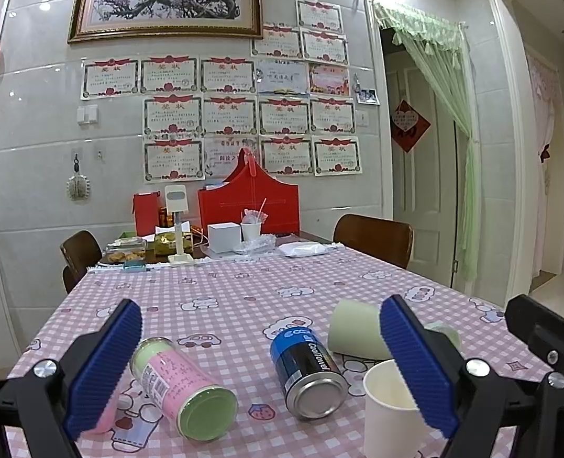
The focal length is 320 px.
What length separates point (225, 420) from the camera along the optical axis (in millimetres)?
276

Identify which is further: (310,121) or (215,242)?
(310,121)

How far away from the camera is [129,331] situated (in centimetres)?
9.8

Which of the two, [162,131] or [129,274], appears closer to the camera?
[129,274]

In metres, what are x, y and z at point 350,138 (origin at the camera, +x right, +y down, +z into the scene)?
(0.373, -0.479, 1.662)

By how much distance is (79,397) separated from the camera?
0.210 feet

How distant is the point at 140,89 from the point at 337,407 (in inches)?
57.19

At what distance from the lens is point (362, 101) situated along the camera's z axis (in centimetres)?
166.1

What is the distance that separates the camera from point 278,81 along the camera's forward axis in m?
1.487

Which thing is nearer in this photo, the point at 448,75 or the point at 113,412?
the point at 113,412

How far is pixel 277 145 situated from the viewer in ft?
5.023

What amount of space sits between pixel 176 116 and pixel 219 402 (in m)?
1.341

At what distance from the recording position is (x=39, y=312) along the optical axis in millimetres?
1230

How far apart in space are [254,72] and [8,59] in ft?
4.243

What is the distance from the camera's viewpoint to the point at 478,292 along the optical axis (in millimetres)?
2197

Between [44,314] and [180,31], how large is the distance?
60.93 inches

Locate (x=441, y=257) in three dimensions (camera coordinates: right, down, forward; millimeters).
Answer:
(1284, 242, 2364)
